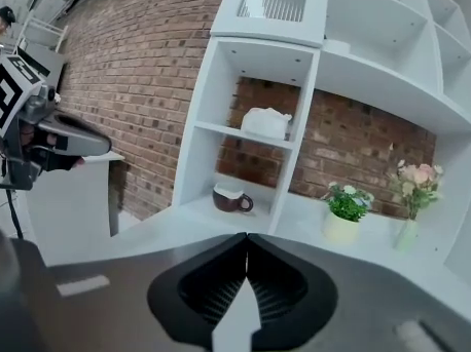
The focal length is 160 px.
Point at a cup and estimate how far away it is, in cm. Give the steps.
Location: (229, 198)
Edge pixels: (213, 197), (249, 197)
Span in pixels = 249 - 213 = 36 px
Actual span: about 10.6 cm
Distance from the camera = focal length * actual span / span in pixels = 160 * 10.6 / 36 = 47.1 cm
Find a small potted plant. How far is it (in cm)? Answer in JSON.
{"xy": [349, 203], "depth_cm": 42.8}
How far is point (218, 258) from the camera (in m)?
0.07
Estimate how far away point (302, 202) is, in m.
0.57
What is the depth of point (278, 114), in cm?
34.1
